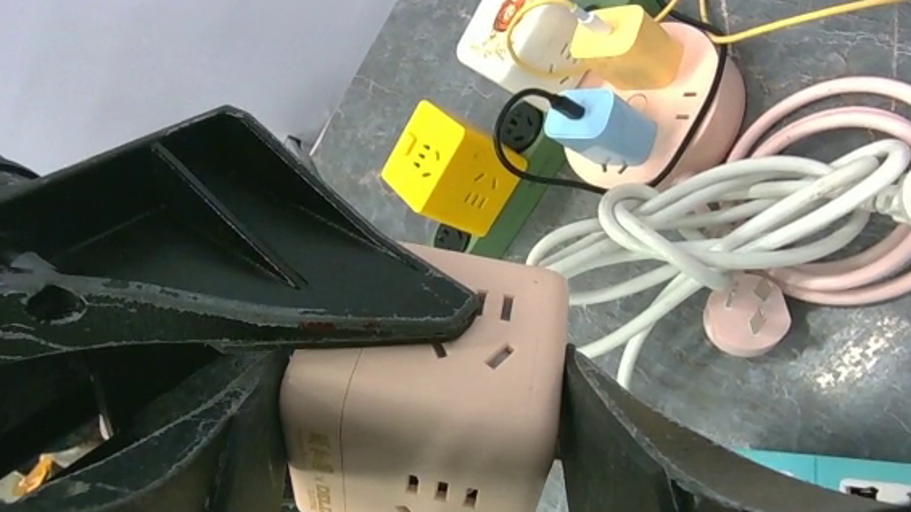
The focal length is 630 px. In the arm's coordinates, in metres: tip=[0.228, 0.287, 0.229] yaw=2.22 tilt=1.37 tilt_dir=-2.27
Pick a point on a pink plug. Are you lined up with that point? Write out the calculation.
Pink plug: at (746, 316)
Spot straight below the gripper: (428, 365)
Error right in the image ~ 0.008 m
Error up in the image ~ 0.058 m
Image right, in the arm's axes = (cos(yaw), sin(yaw)) = (cos(2.22), sin(2.22)) = (-0.605, 0.797)
Image up, in the arm's axes = (-sin(yaw), cos(yaw)) = (-0.797, -0.605)
Move = error right * image right + error up * image up = 0.008 * (-0.605, 0.797) + 0.058 * (-0.797, -0.605) = (-0.051, -0.029) m
Target = tip + move = (0.228, 0.287) + (-0.051, -0.029) = (0.177, 0.258) m
Distance to move = sqrt((-0.051)**2 + (-0.029)**2) = 0.059 m
Lined up (within 0.02 m)? 0.059 >= 0.02, so no
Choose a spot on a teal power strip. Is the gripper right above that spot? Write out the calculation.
Teal power strip: at (887, 482)
Spot straight below the gripper: (428, 365)
Error right in the image ~ 0.046 m
Error up in the image ~ -0.019 m
Image right, in the arm's axes = (cos(yaw), sin(yaw)) = (cos(2.22), sin(2.22)) = (-0.605, 0.797)
Image up, in the arm's axes = (-sin(yaw), cos(yaw)) = (-0.797, -0.605)
Move = error right * image right + error up * image up = 0.046 * (-0.605, 0.797) + (-0.019) * (-0.797, -0.605) = (-0.013, 0.048) m
Target = tip + move = (0.228, 0.287) + (-0.013, 0.048) = (0.215, 0.335) m
Distance to move = sqrt((-0.013)**2 + 0.048**2) = 0.050 m
Lined up (within 0.02 m)? 0.050 >= 0.02, so no
